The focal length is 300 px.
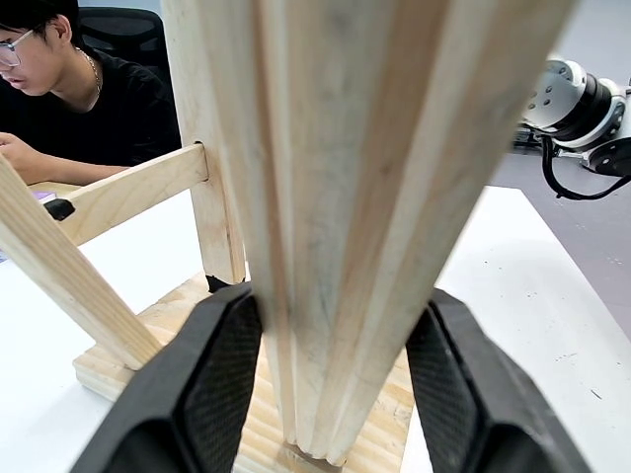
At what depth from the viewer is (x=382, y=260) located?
6.0 centimetres

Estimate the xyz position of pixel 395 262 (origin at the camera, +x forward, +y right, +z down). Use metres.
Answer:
(0.060, 0.016, 0.005)

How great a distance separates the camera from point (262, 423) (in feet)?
0.540

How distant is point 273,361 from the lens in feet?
0.325

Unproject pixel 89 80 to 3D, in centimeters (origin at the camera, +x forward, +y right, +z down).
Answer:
(79.3, -56.1, -38.5)

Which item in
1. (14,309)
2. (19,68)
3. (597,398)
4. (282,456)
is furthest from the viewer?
(19,68)

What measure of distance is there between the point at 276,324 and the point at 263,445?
0.380ft

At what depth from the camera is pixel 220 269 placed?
9.68 inches

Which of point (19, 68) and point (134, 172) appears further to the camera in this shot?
point (19, 68)

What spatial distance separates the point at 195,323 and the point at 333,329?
0.033m

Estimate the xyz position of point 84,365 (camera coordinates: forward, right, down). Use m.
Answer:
(0.220, -0.170, 0.096)

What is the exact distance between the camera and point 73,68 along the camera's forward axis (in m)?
0.753

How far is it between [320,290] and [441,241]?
1.11 inches

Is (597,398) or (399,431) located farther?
(597,398)

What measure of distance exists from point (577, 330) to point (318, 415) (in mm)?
322

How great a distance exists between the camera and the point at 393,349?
7.8cm

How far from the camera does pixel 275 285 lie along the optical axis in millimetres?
74

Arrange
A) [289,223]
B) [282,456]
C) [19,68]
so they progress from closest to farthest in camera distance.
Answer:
[289,223] → [282,456] → [19,68]

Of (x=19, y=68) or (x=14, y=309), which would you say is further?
(x=19, y=68)

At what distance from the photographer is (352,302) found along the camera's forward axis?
0.222ft

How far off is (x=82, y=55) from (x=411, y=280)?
1.016 meters

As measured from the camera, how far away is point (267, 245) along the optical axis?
0.067m

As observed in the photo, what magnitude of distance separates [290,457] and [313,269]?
0.139 meters
